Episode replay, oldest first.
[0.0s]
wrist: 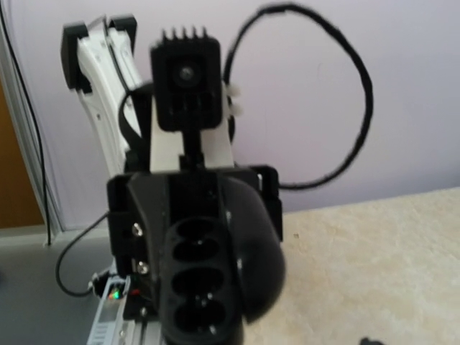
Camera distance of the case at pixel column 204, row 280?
Roughly 4.2 inches
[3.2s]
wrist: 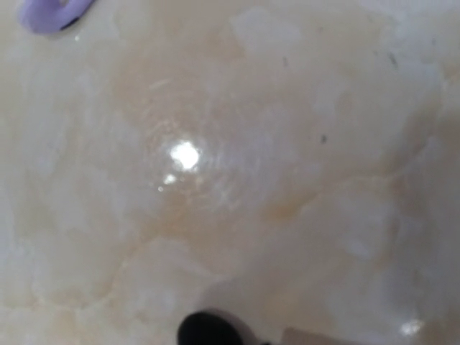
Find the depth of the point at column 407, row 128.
Roughly 3.7 inches
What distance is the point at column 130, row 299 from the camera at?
Roughly 4.4 inches
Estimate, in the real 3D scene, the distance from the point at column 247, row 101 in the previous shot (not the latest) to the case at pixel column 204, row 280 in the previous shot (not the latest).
Roughly 25.6 inches
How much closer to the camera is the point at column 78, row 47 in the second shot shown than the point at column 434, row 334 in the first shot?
12.4 inches
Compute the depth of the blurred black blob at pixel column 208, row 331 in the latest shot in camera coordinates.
Roughly 4.0 inches
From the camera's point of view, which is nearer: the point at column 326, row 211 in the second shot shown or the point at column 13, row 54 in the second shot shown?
The point at column 326, row 211 in the second shot shown
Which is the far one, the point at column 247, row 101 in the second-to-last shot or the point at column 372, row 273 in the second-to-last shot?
The point at column 247, row 101 in the second-to-last shot
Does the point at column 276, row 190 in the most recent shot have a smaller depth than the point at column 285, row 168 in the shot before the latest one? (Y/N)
Y
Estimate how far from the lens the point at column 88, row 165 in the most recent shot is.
Roughly 4.5 inches
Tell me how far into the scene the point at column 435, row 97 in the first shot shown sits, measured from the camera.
Roughly 29.7 inches
